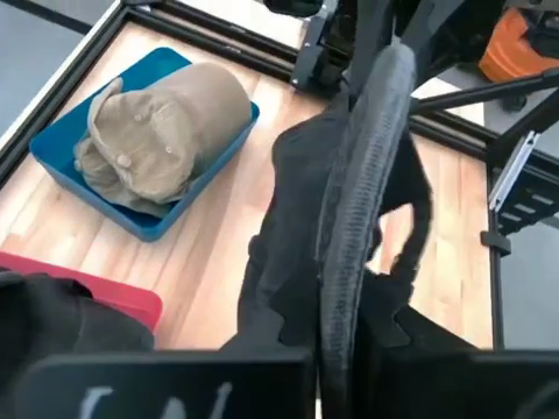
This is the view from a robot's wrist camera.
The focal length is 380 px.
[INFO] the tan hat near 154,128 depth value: 48.1 cm
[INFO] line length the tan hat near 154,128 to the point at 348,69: 36.3 cm
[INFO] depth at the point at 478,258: 63.6 cm
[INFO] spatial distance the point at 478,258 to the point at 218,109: 49.4 cm
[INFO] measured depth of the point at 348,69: 66.1 cm
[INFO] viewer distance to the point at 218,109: 52.6 cm
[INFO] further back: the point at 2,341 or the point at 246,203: The point at 246,203
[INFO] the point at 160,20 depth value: 67.2 cm
